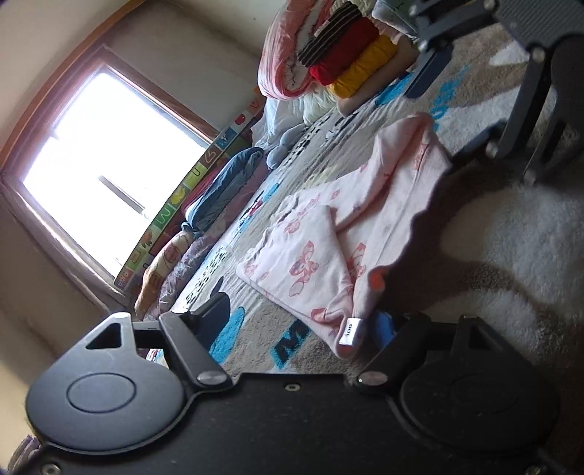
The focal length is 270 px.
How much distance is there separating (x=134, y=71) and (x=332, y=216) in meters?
2.197

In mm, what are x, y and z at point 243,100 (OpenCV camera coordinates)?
(-370, -1005, 1826)

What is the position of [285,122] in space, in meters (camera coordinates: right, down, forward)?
(-0.041, -0.590, 1.335)

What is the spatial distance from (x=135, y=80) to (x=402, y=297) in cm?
224.9

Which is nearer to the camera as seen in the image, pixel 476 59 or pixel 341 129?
pixel 476 59

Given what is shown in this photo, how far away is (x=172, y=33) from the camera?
1.609 m

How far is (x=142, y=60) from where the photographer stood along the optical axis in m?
1.555

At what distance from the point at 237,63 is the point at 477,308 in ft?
7.405

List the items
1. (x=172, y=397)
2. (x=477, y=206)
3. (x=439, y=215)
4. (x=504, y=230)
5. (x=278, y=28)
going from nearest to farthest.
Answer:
1. (x=172, y=397)
2. (x=504, y=230)
3. (x=477, y=206)
4. (x=439, y=215)
5. (x=278, y=28)

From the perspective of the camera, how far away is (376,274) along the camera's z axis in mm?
130

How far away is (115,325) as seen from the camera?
80 millimetres

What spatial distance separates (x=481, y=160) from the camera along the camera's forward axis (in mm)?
137

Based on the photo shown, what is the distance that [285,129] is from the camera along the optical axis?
1.348 meters

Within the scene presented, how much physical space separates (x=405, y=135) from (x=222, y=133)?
1811mm

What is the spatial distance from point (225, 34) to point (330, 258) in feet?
7.729

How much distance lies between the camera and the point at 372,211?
0.659 feet

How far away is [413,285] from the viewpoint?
0.433 feet

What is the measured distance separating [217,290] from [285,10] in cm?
111.5

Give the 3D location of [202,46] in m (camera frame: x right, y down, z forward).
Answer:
(-0.726, -1.514, 1.702)

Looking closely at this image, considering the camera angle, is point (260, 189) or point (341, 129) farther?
point (260, 189)

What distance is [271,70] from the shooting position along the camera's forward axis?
3.192ft

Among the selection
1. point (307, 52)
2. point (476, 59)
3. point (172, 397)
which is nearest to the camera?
point (172, 397)
